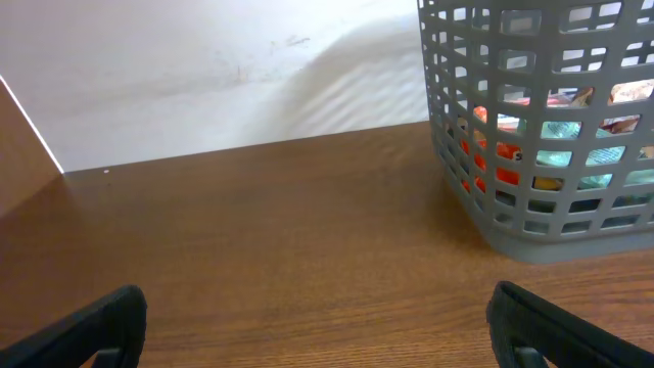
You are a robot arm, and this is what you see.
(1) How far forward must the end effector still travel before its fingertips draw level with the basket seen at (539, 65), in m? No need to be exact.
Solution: 0.15 meters
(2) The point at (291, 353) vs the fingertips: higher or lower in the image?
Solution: lower
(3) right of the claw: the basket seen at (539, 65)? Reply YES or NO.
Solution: YES
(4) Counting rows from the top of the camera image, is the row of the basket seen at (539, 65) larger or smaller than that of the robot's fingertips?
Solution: smaller
